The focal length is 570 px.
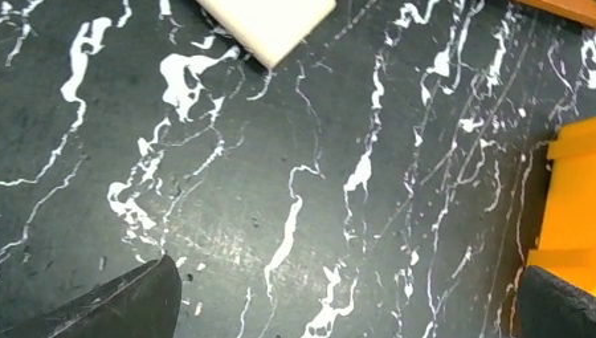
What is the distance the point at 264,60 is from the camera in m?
0.35

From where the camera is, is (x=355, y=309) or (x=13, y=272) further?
(x=355, y=309)

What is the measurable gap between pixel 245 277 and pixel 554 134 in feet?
0.91

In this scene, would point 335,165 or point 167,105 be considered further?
point 335,165

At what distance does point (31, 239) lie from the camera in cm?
30.4

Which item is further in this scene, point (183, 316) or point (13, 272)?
point (183, 316)

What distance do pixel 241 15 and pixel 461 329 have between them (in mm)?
252

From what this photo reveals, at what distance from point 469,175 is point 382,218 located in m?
0.08

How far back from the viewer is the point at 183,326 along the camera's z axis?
12.68 inches

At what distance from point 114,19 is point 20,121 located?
77mm

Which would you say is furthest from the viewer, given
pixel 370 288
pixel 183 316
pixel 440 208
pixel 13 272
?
pixel 440 208

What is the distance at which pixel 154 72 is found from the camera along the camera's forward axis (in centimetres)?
34.1

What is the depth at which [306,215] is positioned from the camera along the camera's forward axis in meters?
0.36

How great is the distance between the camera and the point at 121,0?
1.120ft

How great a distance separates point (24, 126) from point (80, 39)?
0.06m

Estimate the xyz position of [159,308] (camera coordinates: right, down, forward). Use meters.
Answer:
(-0.033, 0.034, 0.140)

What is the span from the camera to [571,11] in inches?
17.47

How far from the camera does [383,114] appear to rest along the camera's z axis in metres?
0.39

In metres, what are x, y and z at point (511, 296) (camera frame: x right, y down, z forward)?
(0.159, 0.094, 0.407)

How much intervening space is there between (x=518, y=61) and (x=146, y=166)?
0.30 m

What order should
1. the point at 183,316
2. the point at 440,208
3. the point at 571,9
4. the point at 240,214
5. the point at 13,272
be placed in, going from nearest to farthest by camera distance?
the point at 13,272 → the point at 183,316 → the point at 240,214 → the point at 440,208 → the point at 571,9

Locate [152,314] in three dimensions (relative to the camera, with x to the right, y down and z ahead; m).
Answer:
(-0.034, 0.034, 0.135)

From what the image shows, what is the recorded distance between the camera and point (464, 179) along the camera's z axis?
16.05 inches
